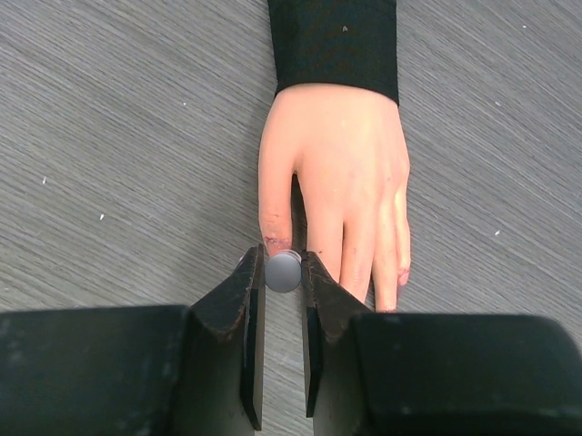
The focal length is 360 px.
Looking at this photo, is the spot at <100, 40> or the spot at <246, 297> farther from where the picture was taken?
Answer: the spot at <100, 40>
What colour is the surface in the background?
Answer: Grey.
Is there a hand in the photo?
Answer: Yes, there is.
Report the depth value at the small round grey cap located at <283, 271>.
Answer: 14.0 centimeters
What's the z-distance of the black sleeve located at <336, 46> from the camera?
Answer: 17.4 centimeters
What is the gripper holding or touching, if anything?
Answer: A small object with a round grey end.
